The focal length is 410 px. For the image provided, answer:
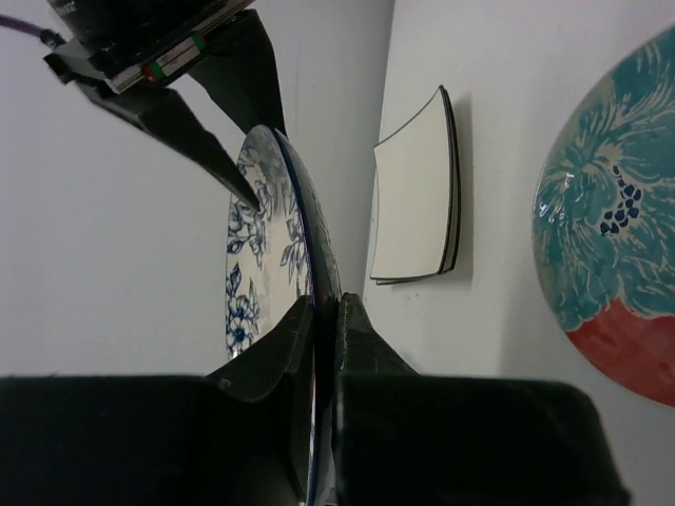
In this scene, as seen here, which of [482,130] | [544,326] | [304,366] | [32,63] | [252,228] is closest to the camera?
[304,366]

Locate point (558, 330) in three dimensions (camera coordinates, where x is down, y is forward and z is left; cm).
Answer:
(5.7, 32.5, -17.3)

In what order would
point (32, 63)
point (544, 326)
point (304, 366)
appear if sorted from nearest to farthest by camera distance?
point (304, 366), point (544, 326), point (32, 63)

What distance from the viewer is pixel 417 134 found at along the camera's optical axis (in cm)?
52.2

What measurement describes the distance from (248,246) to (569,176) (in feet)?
0.769

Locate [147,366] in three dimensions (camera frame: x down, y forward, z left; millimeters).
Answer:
(196, 743, 351)

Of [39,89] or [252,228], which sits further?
[39,89]

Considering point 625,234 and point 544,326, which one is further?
point 544,326

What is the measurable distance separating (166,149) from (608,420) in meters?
0.692

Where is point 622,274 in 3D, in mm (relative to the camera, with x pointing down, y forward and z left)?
(10, 263, -182)

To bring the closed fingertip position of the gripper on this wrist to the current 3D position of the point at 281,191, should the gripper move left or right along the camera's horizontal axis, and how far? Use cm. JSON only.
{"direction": "left", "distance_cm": 2.3}

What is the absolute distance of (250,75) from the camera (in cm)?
19.7

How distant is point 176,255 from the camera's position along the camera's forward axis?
2.371 ft

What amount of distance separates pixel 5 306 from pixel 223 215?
380 mm

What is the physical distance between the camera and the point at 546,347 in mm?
335

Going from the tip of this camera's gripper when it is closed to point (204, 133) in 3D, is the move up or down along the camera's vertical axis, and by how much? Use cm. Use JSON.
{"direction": "up", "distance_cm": 7.4}

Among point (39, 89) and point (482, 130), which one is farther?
point (39, 89)

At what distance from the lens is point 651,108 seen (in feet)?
0.816

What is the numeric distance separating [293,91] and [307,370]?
712mm

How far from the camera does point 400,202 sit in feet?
1.850

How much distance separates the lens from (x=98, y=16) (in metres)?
0.167

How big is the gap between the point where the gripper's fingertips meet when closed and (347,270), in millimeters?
676

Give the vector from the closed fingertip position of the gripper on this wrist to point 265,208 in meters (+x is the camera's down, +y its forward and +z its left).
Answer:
(-0.043, 0.071, 0.034)

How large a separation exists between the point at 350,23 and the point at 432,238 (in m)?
0.496

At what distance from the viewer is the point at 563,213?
302 millimetres

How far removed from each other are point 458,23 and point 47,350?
0.807 metres

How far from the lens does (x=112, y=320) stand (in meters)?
0.714
